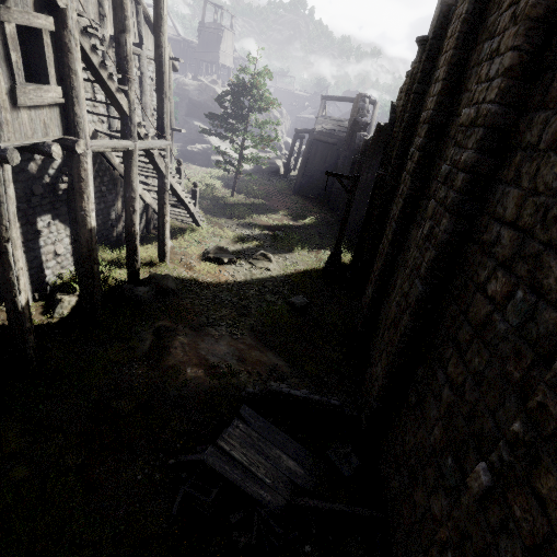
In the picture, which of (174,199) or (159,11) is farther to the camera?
(174,199)

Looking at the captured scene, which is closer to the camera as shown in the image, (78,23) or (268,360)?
(78,23)

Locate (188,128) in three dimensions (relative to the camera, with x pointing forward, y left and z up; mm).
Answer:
(35967, 8898, 14738)

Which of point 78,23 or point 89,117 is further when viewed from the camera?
point 89,117

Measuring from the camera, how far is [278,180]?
116ft

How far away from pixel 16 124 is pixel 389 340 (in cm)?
874

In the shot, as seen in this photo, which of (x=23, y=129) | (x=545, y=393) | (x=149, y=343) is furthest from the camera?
(x=149, y=343)

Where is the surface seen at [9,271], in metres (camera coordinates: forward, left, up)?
(7.44, 5.60, 0.11)

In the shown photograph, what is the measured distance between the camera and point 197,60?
1833 inches

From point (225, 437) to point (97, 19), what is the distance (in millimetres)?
13346

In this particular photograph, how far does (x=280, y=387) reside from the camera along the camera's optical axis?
8.61 m

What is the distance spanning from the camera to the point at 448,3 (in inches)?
484

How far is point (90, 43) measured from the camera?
28.3 feet

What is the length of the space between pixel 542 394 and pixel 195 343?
9205 mm

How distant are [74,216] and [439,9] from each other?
13.5 m

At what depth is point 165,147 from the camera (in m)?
13.0

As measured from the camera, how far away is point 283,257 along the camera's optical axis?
18235 mm

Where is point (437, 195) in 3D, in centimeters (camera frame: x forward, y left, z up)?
(686, -309, 160)

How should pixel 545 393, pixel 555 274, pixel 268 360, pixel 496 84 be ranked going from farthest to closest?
pixel 268 360 > pixel 496 84 > pixel 555 274 > pixel 545 393

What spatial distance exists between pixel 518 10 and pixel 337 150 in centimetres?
2577

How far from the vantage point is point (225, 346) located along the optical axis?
1095 cm

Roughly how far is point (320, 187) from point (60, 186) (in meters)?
23.1

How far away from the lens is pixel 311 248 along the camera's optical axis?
795 inches
